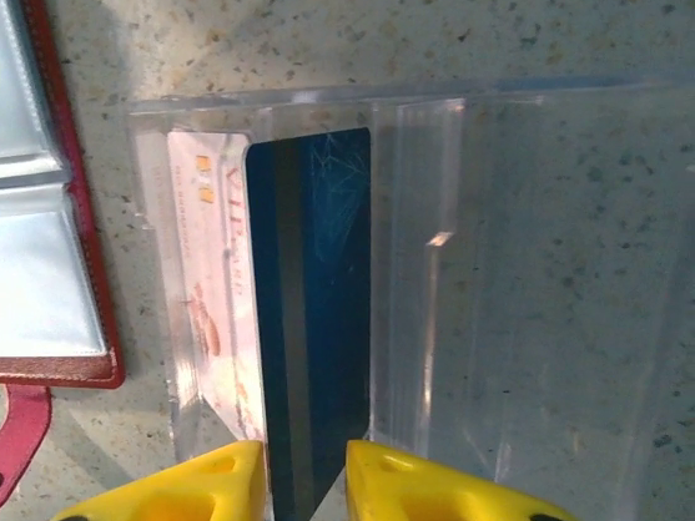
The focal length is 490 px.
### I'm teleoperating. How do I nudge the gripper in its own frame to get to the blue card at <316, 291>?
right by 0.3cm; up by 2.3cm; forward by 2.8cm

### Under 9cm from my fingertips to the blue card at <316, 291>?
yes

